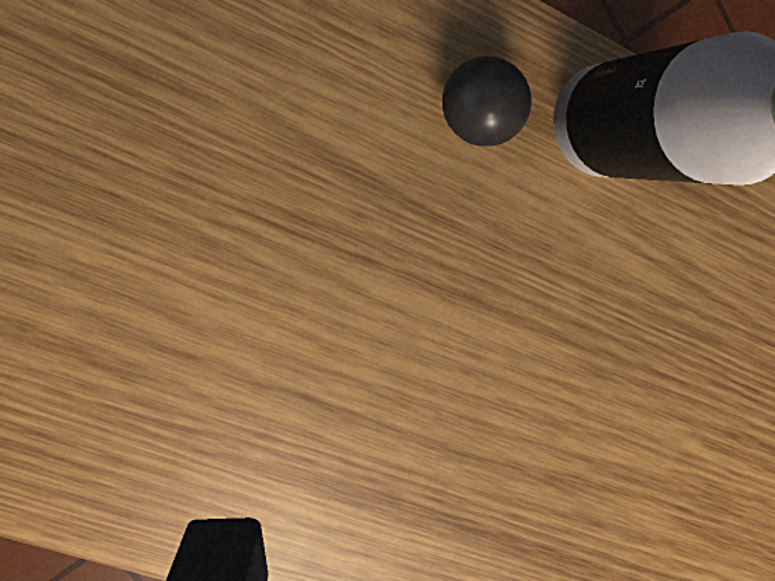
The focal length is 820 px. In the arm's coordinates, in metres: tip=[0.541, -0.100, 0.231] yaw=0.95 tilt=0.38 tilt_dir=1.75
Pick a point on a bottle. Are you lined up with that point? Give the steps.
Bottle: pixel (713, 110)
Going straight down, the gripper lands at: (303, 266)
Gap right in the picture ≈ 0.130 m
Gap up in the picture ≈ 0.059 m
Picture right, in the arm's axes = (cos(yaw), sin(yaw)) = (cos(0.95), sin(0.95)) = (0.582, 0.813)
Picture up, in the arm's axes = (-sin(yaw), cos(yaw)) = (-0.813, 0.582)
Move = gap right × picture right + gap up × picture up = 0.130 × (0.582, 0.813) + 0.059 × (-0.813, 0.582) = (0.028, 0.140) m
Target = tip + move = (0.541, -0.100) + (0.028, 0.140) = (0.569, 0.040) m
Length of the move = √(0.028² + 0.140²) = 0.143 m
Lined up (within 0.02 m)? 0.143 ≥ 0.02, so no
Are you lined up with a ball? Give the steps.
Ball: pixel (487, 101)
Going straight down, the gripper lands at: (303, 266)
Gap right in the picture ≈ 0.077 m
Gap up in the picture ≈ 0.068 m
Picture right, in the arm's axes = (cos(yaw), sin(yaw)) = (cos(0.95), sin(0.95)) = (0.582, 0.813)
Picture up, in the arm's axes = (-sin(yaw), cos(yaw)) = (-0.813, 0.582)
Move = gap right × picture right + gap up × picture up = 0.077 × (0.582, 0.813) + 0.068 × (-0.813, 0.582) = (-0.010, 0.102) m
Target = tip + move = (0.541, -0.100) + (-0.010, 0.102) = (0.531, 0.002) m
Length of the move = √((-0.010)² + 0.102²) = 0.102 m
Lined up (within 0.02 m)? 0.102 ≥ 0.02, so no
